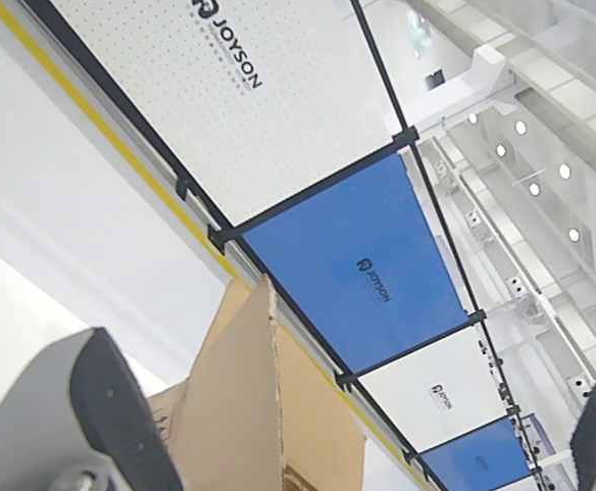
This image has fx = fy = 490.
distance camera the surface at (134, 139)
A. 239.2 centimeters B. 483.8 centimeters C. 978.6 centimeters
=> A
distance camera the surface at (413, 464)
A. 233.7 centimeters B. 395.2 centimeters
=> B
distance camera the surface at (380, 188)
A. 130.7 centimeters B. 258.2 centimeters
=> B
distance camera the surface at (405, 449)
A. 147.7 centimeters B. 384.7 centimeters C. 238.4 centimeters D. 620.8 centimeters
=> B
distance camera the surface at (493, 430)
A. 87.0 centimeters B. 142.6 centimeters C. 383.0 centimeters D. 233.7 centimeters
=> C
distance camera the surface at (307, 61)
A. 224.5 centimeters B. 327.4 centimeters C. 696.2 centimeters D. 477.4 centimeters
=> A
